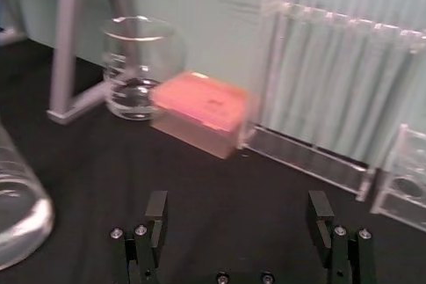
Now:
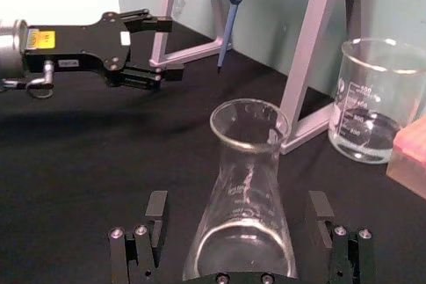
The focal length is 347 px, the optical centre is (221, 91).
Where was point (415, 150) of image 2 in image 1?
[163, 101]
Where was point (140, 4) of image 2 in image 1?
out of view
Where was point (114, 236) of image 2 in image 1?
on the gripper
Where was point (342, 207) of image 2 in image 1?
[108, 156]
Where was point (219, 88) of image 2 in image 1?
[5, 75]
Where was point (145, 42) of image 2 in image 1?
out of view
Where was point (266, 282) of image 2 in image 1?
on the gripper
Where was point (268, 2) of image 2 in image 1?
out of view
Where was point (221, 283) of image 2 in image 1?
on the gripper
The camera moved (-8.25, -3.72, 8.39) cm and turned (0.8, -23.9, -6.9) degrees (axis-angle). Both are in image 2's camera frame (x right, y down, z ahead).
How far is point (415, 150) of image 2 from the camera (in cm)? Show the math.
In image 1: (163, 101)
Lens distortion: small
Without the rotation = (163, 101) rotated by (-0.8, 23.9, 6.9) degrees = (309, 108)
Disparity in x = 309 - 415 = -106 px
Pixels from centre = 309 - 221 = 88 px
Depth = (focal length * move right - pixels from centre * move ahead) / disparity = (347 * (-8.25) - 88 * 8.39) / (-106) = (-2862.75 - 738.32) / (-106) = -3601.07 / (-106) = 34.0 cm
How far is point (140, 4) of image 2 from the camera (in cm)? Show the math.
In image 1: out of view, so can't triangulate
Depth by eye: about 96.5 cm
